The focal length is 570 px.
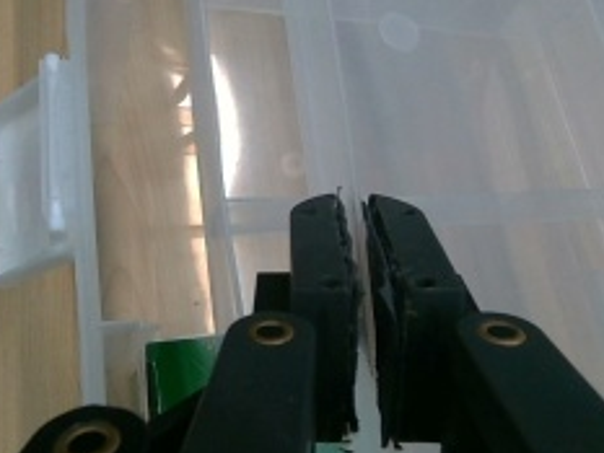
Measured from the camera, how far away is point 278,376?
64mm

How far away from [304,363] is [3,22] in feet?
0.973

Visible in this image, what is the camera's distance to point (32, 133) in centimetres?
20.2

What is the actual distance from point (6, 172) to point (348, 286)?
0.172m

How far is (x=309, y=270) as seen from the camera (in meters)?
0.085

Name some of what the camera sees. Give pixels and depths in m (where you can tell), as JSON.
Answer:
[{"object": "thin clear wall", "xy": [304, 53]}, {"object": "latch", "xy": [19, 190], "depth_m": 0.199}]

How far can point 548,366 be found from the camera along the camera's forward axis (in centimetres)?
6.4

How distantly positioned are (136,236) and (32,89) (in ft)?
0.310

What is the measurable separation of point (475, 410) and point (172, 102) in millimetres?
274

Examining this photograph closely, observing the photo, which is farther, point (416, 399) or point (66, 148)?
point (66, 148)

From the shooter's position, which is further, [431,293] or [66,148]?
[66,148]

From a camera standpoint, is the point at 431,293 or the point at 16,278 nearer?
the point at 431,293

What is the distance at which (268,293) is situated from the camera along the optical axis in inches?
3.56

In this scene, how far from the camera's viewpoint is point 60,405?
238 millimetres

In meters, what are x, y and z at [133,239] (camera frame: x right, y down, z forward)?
(-0.082, 0.006, 0.273)

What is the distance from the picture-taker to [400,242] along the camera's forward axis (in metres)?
0.090

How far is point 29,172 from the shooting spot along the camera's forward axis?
0.649 ft

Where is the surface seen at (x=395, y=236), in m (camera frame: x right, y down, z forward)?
(0.015, 0.002, 0.092)
